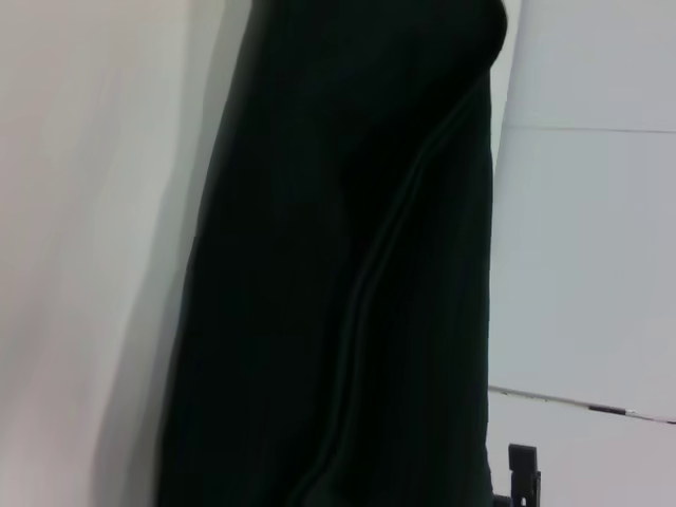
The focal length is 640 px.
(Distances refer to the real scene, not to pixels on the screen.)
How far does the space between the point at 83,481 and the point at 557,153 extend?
2.693ft

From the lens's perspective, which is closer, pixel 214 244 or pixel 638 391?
pixel 214 244

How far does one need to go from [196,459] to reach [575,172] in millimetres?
780

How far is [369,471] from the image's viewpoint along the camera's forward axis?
199 millimetres

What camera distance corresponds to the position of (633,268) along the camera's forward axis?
31.17 inches

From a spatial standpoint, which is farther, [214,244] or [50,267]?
[214,244]

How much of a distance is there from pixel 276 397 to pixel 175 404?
2.8 centimetres

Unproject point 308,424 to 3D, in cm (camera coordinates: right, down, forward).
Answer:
(-0.6, 4.8, 18.6)

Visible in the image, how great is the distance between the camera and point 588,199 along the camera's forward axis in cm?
83.4

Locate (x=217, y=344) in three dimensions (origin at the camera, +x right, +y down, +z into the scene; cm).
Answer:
(-3.2, 2.5, 18.3)

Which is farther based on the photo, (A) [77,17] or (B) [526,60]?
(B) [526,60]

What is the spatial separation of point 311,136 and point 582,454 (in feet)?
2.20

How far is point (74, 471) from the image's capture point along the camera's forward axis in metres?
0.15

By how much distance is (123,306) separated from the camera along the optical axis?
15.9 cm

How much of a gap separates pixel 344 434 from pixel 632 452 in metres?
0.65

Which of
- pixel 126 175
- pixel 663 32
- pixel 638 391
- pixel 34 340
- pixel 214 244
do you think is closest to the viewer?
pixel 34 340

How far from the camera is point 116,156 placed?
0.15m

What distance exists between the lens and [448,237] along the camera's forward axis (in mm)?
214

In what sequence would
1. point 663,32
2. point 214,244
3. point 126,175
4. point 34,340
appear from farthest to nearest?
point 663,32 > point 214,244 > point 126,175 > point 34,340

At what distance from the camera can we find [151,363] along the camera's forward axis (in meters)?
0.17

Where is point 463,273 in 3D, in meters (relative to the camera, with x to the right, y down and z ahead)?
(0.044, 0.005, 0.214)

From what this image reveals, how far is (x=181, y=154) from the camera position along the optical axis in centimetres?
17.7

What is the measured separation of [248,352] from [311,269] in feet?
0.10
